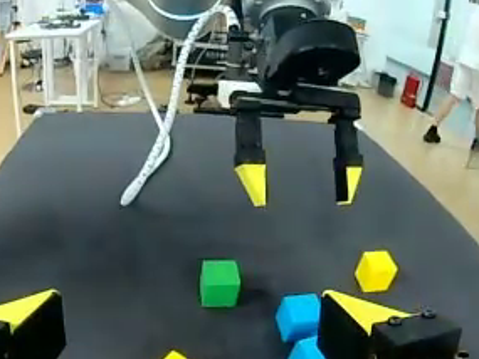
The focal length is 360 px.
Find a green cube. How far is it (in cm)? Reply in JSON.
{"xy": [221, 277], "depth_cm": 29.0}
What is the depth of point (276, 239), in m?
0.39
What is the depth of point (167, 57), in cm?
399.6
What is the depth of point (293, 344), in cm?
26.5
